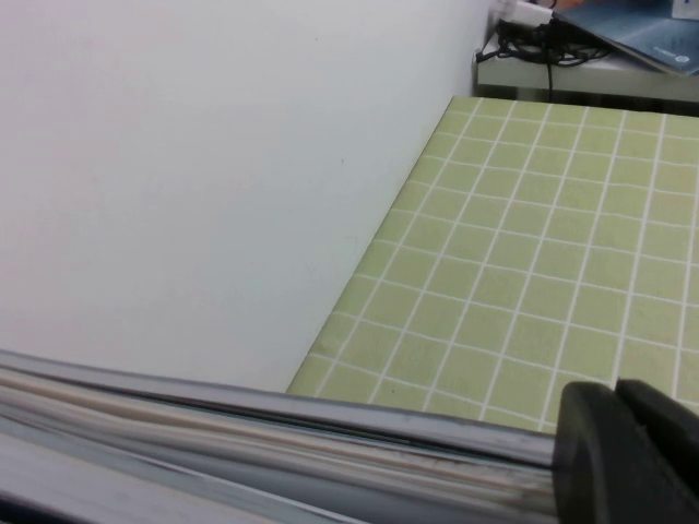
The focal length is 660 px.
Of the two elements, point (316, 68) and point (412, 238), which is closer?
point (316, 68)

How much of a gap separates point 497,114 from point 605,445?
727 mm

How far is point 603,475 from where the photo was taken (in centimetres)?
8.6

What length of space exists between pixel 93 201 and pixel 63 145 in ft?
0.09

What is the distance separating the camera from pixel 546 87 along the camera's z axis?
84.6 cm

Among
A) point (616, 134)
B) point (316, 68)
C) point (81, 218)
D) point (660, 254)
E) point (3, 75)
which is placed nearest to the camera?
point (3, 75)

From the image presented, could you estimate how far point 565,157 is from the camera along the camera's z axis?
27.36 inches

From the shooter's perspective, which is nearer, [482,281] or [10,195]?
[10,195]

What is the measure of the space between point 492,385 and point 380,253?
17.9 centimetres

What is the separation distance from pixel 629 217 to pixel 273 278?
0.35m

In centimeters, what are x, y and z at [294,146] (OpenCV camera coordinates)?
(-3.8, -8.1, 44.1)

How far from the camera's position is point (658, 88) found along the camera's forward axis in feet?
2.61

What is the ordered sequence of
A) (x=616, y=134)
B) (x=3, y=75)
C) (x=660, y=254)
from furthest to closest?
(x=616, y=134) > (x=660, y=254) > (x=3, y=75)

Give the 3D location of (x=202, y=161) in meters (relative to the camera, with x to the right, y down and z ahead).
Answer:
(-0.078, -0.056, 0.348)

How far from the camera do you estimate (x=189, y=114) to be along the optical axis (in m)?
0.33

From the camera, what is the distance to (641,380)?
47.6 cm

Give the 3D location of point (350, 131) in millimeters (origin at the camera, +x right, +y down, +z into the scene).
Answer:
(-1, -108, 524)

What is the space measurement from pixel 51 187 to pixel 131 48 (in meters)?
0.07

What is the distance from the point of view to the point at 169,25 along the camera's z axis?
0.31m

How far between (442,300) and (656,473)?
480mm

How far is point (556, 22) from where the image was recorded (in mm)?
846

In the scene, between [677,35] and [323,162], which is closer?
[323,162]

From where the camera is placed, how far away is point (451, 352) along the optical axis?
20.49 inches
